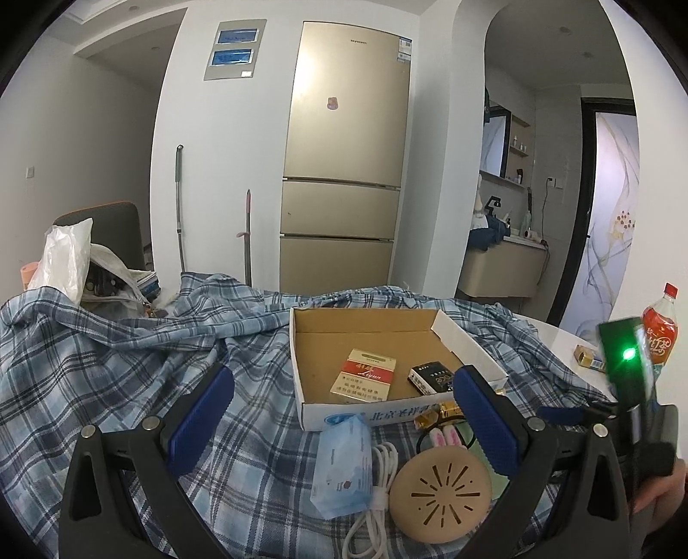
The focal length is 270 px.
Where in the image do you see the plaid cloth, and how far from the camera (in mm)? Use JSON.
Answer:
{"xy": [129, 365], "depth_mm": 217}

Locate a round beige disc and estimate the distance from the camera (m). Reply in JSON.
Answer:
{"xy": [441, 495], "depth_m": 0.139}

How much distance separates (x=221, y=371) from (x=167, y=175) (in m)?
1.773

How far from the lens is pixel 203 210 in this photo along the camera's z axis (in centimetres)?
142.9

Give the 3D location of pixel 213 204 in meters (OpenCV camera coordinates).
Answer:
(-0.809, -0.533, 1.429)

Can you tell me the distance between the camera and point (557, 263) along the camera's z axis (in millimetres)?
1575

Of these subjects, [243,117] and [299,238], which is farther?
[243,117]

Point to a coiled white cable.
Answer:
[374,508]

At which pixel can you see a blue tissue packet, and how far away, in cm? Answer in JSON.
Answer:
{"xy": [344, 467], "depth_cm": 15.7}

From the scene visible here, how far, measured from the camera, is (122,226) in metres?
0.598

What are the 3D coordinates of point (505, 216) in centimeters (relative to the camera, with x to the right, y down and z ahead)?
(131.1, -59.8, 180.9)

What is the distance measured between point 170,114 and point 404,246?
179.6cm

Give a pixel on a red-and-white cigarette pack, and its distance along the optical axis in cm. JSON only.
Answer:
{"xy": [363, 376], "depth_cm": 27.1}

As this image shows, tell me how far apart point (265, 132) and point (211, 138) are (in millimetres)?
344

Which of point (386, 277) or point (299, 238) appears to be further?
point (386, 277)

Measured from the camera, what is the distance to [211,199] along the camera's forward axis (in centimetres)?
141.6

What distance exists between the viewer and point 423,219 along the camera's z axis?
4.697 feet

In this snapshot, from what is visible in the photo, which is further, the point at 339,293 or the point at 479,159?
the point at 479,159

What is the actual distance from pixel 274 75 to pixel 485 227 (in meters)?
1.572

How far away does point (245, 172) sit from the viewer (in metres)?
1.397

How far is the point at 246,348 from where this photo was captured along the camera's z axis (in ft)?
1.036

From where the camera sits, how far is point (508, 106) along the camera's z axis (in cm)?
144.9

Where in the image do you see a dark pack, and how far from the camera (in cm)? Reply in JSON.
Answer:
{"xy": [432, 376], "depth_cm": 28.2}
